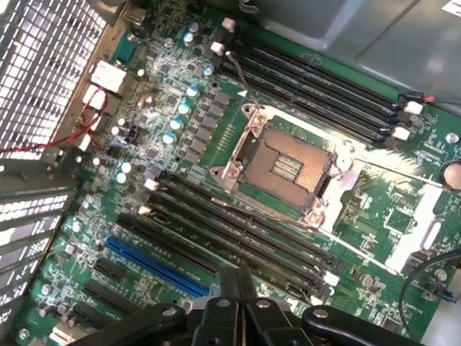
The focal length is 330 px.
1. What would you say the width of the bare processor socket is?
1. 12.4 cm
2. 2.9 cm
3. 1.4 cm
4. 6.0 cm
4
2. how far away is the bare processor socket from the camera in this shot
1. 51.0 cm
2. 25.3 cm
2
